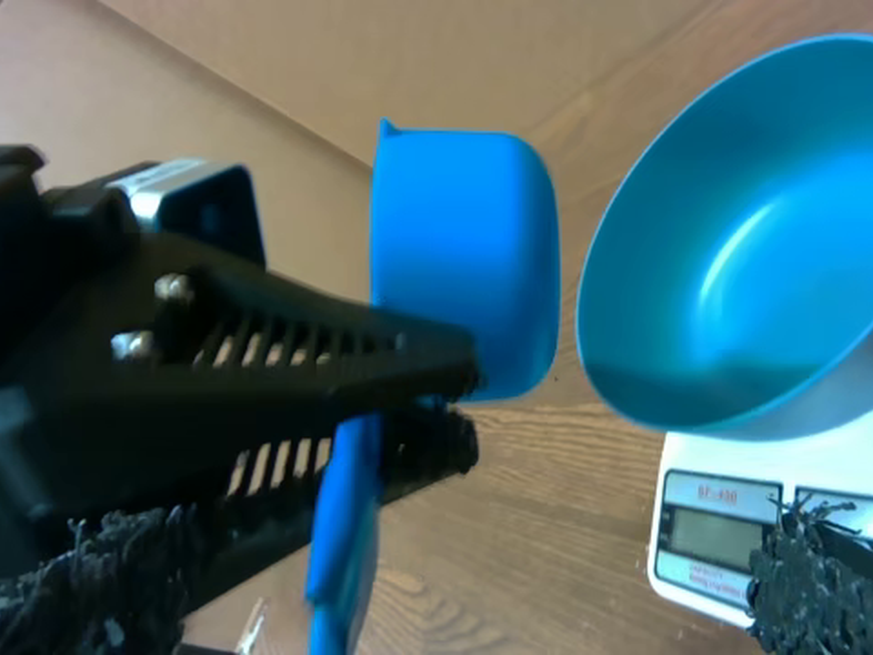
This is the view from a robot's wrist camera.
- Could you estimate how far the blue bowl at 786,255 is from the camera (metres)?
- ~0.285 m
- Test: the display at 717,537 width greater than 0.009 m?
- Yes
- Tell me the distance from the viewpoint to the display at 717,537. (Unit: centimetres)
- ~27.6 cm
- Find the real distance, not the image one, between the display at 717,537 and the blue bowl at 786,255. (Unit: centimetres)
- ~13.9 cm
